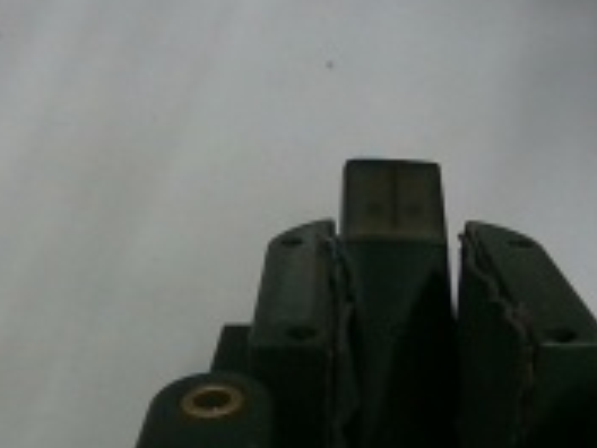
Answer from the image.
Report the depth value at the small black rectangular block at [391, 218]. Use meters. Just the number. -> 0.097
0.068 m — is point [181, 344] closer than that to the camera? Reply YES or NO. -> NO
I want to know how far point [181, 344] is from the small black rectangular block at [391, 218]. Use meters. Just the number. -> 0.066
